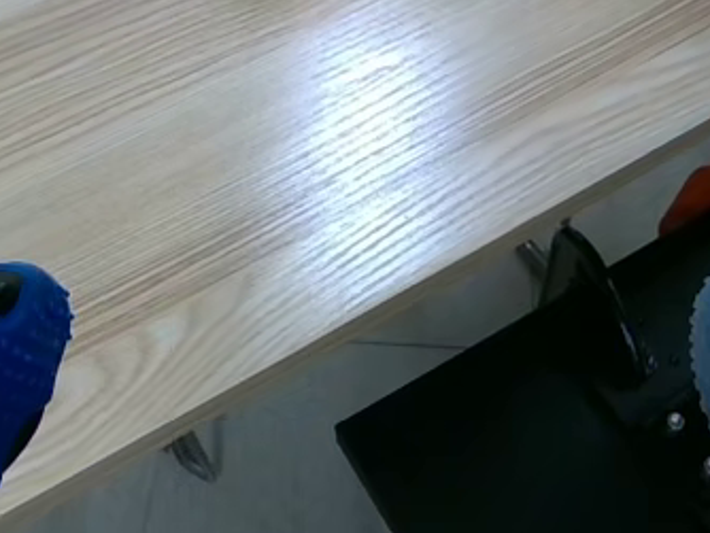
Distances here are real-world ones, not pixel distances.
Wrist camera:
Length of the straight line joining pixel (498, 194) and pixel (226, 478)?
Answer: Best guess: 77.1 cm.
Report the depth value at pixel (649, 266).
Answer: I'd estimate 54.4 cm.
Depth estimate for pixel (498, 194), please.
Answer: Pixel (498, 194) sits about 30.6 cm away.
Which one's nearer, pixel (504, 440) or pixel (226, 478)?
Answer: Pixel (504, 440) is in front.
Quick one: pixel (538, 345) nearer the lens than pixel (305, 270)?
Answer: nope
